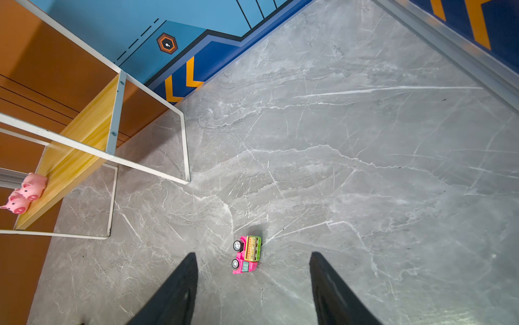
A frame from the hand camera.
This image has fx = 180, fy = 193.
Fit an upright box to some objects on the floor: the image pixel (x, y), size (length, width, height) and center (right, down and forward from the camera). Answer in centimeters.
1. pink toy truck: [248, 248], [4.6, 3.4, 3.0], [-1.5, 12.3, 26.7] cm

